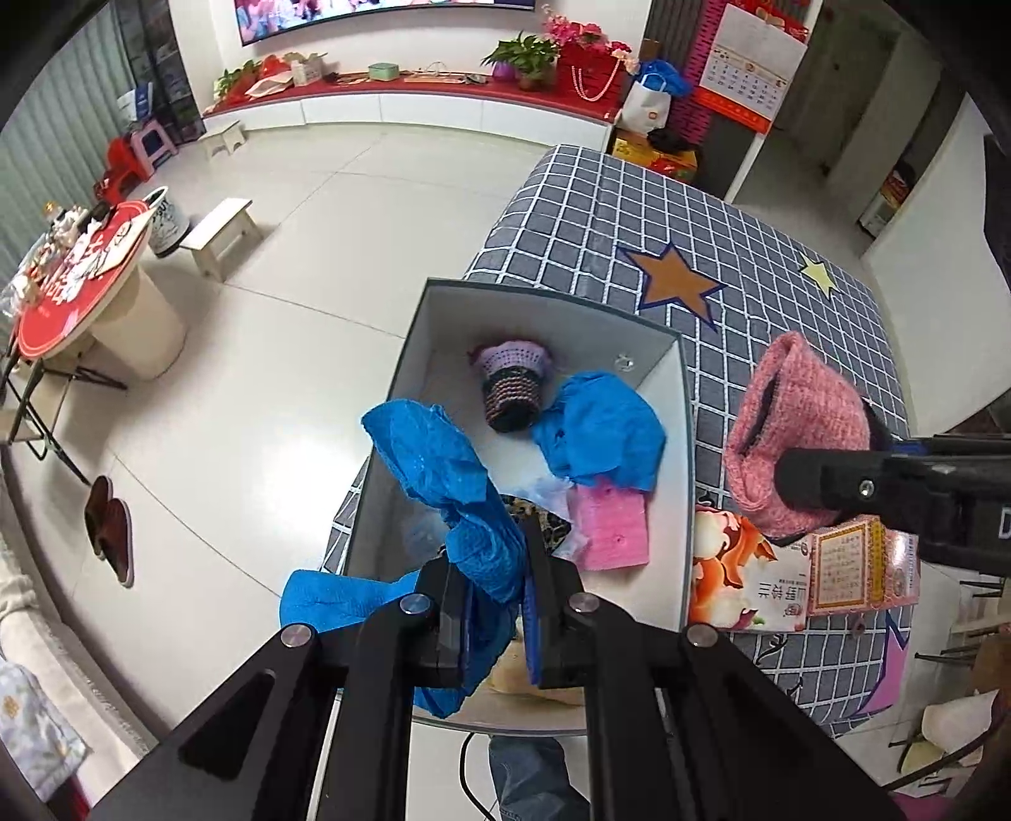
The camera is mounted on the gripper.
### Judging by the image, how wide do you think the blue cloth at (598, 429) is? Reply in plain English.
It's about 9.7 cm across.

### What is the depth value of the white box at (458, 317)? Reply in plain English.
Looks like 29.7 cm.

